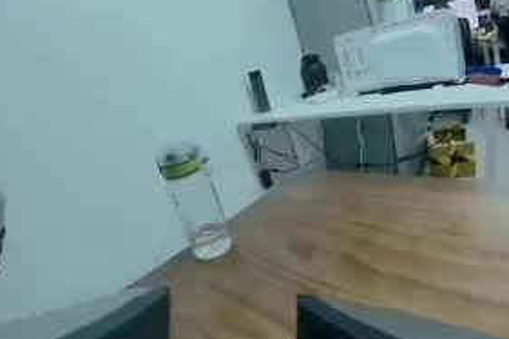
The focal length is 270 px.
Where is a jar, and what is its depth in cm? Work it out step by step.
Location: (191, 196)
Endpoints: (174, 210), (216, 193)
Span in pixels = sqrt((216 - 174)**2 + (210 - 193)**2) = 45 px
Real span ~ 6.4 cm
Distance from the camera = focal length * real span / span in pixels = 270 * 6.4 / 45 = 38.4 cm
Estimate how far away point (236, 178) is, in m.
1.395
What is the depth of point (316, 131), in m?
1.689
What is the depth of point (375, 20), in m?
1.240
